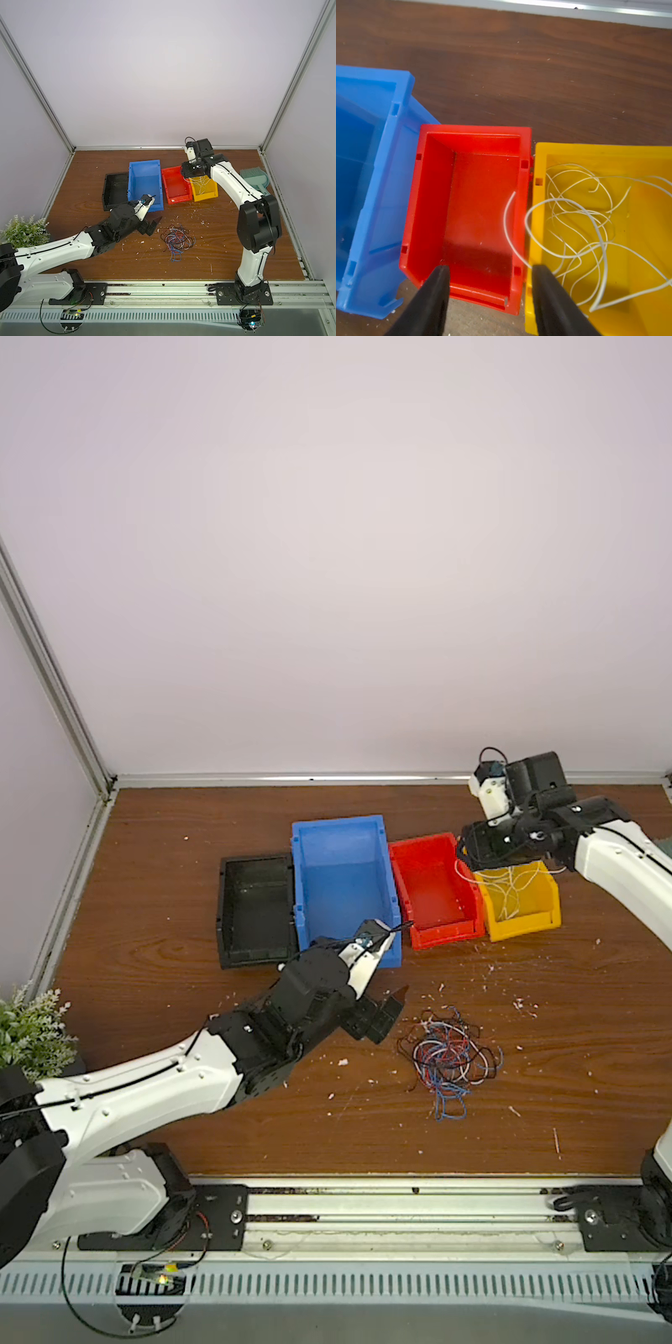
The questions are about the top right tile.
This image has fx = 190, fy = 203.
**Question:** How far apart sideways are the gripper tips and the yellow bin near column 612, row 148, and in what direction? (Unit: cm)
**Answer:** 11.7 cm right.

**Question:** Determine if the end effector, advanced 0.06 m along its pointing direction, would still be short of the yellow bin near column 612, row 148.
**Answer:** Yes.

